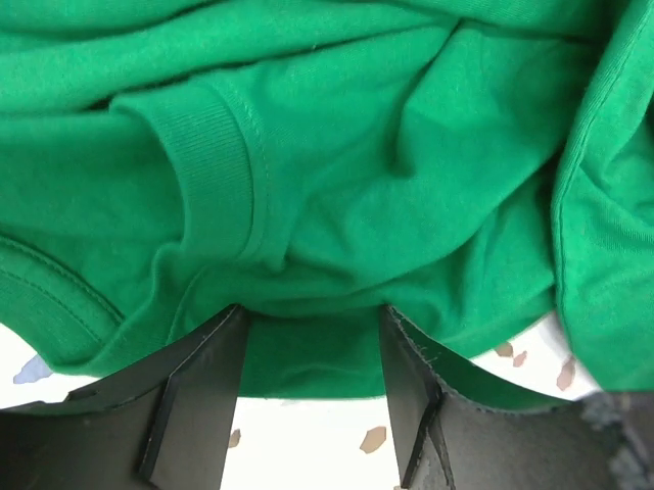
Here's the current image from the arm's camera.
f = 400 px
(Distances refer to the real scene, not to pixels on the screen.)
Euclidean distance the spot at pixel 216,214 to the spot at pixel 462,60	10 cm
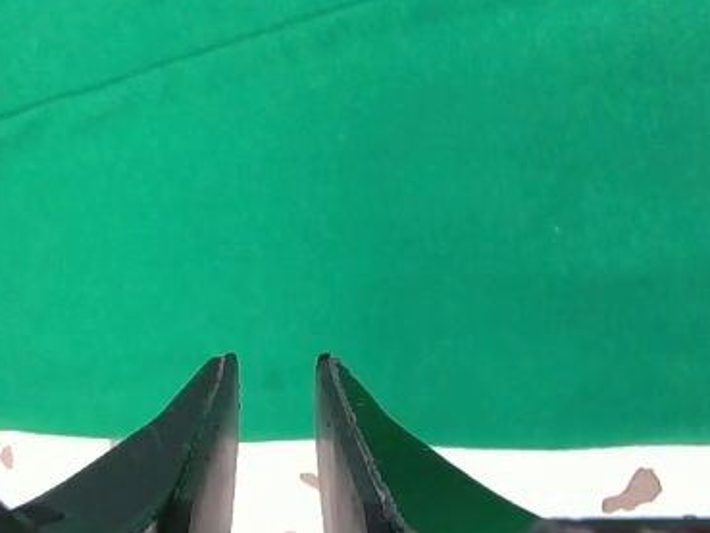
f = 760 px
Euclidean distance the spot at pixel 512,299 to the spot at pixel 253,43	11 cm
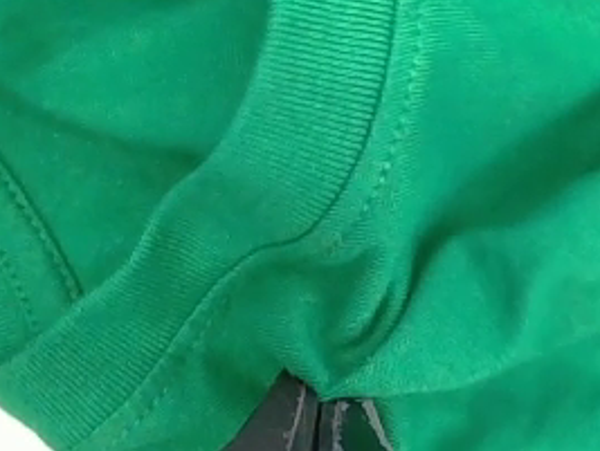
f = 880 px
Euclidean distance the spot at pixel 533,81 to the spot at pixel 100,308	8 cm
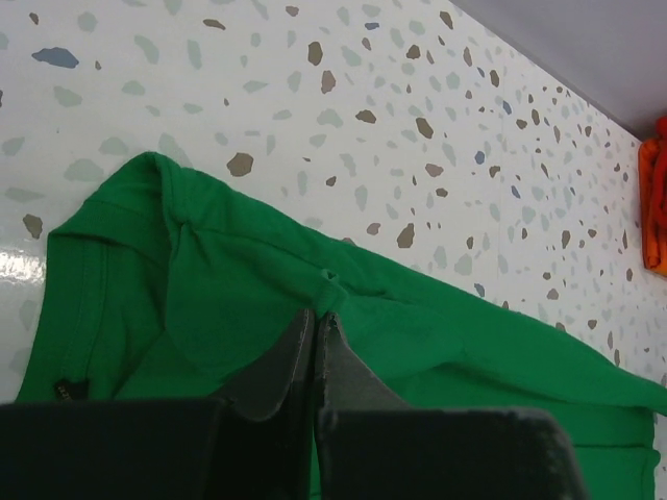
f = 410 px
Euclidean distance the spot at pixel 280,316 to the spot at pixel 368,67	22 cm
